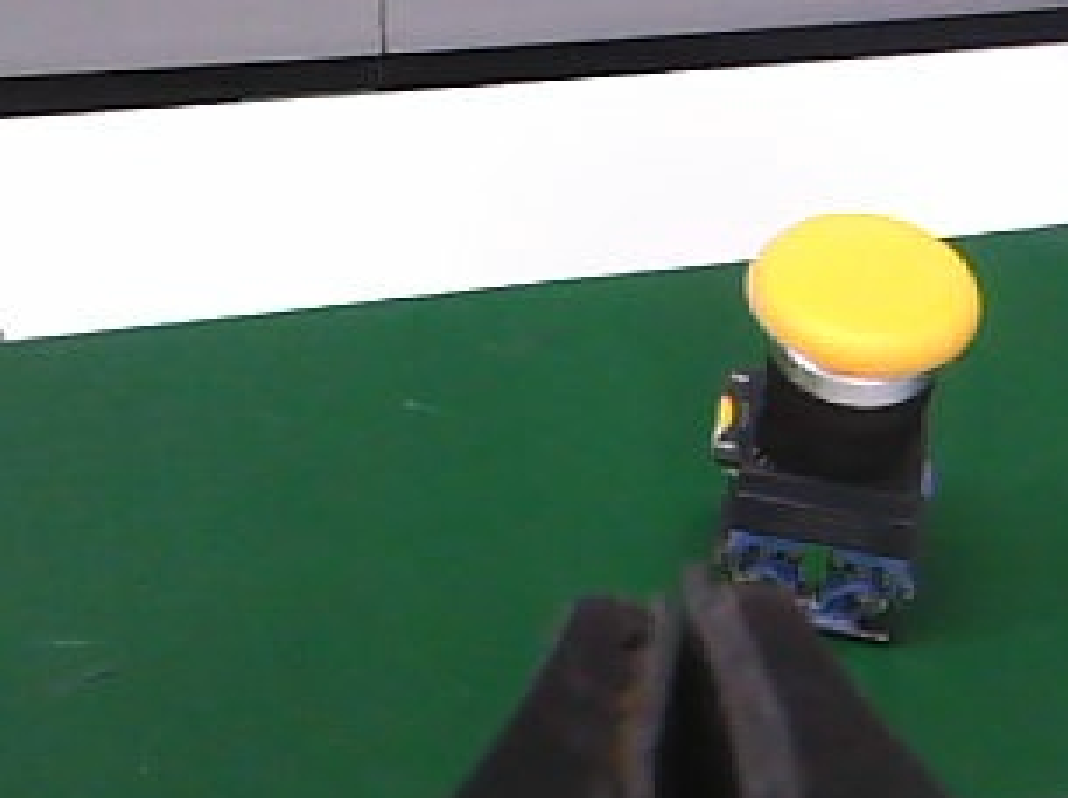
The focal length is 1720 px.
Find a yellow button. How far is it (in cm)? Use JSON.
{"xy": [866, 292], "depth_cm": 28.8}
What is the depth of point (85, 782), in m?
0.290
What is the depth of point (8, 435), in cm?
34.6
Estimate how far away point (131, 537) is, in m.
0.329
